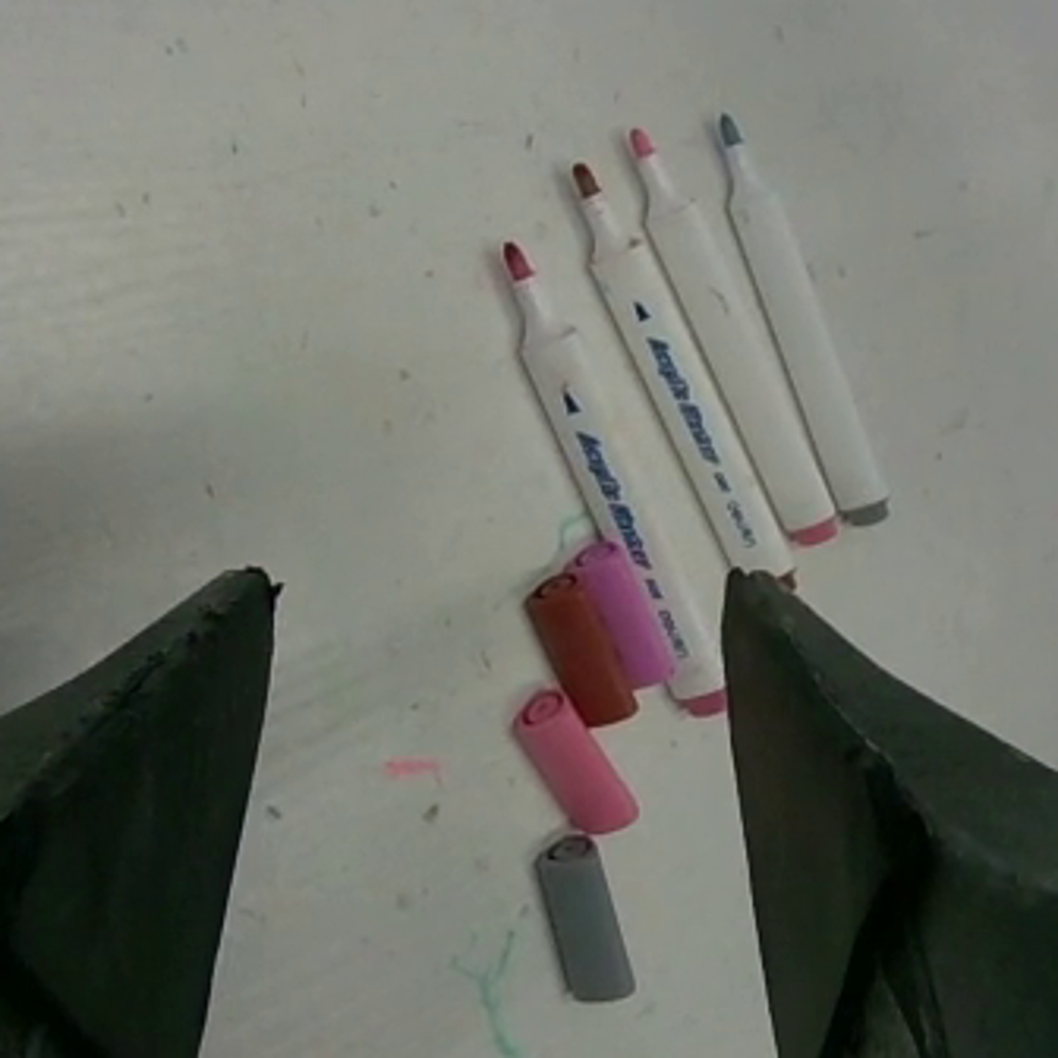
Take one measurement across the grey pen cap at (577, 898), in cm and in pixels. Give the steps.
Real span: about 3.3 cm
Opposite edges: (561, 837), (605, 998)
Span in the image = sqrt((605 - 561)^2 + (998 - 837)^2) = 167 px
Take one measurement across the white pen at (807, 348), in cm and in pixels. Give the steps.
Real span: about 11.1 cm
Opposite edges: (722, 117), (872, 522)
Span in the image = sqrt((872 - 722)^2 + (522 - 117)^2) = 432 px
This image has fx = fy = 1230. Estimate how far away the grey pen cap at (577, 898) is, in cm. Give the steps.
Distance = focal length * real span / span in the image = 1230 * 3.3 / 167 = 24.3 cm
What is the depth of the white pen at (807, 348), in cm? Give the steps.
Distance = focal length * real span / span in the image = 1230 * 11.1 / 432 = 31.6 cm
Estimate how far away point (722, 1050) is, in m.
0.272
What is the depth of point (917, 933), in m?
0.074
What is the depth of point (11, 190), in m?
0.180
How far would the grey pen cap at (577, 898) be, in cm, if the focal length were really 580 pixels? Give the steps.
Distance = focal length * real span / span in the image = 580 * 3.3 / 167 = 11.5 cm
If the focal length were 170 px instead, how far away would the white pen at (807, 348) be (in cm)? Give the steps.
Distance = focal length * real span / span in the image = 170 * 11.1 / 432 = 4.4 cm
